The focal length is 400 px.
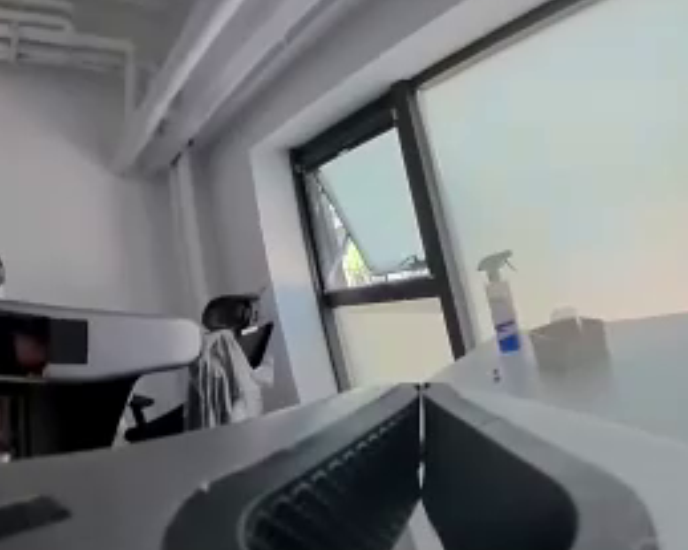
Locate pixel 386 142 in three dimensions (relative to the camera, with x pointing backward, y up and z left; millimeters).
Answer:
(-1873, 643, -196)

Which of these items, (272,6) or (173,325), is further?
(272,6)

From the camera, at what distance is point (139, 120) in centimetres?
200.3

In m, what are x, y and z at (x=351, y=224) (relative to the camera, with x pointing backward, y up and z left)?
(-2.236, 0.278, -0.040)

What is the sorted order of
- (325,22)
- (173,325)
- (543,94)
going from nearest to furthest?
1. (173,325)
2. (543,94)
3. (325,22)

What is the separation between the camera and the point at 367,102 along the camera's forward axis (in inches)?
68.51

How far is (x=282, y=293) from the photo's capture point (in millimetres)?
2207

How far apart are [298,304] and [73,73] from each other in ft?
7.621

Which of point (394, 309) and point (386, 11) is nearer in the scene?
point (386, 11)

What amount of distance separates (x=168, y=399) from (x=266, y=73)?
2.000 meters

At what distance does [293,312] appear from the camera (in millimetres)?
2230

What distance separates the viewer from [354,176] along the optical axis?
2.126 metres

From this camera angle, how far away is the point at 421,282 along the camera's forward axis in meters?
1.730

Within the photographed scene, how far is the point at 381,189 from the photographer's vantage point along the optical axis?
1.987m

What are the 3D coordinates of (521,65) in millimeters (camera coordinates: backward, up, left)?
(-1210, 744, -625)

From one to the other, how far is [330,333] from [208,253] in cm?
103.2

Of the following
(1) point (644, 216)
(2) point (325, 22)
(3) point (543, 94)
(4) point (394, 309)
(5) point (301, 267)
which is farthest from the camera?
(5) point (301, 267)

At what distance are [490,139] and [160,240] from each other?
237.3 centimetres

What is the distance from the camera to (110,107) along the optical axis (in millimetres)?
2638

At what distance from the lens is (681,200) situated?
0.915m

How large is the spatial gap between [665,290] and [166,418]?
2014 millimetres

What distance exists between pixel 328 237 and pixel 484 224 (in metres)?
1.057

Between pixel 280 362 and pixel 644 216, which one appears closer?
pixel 644 216
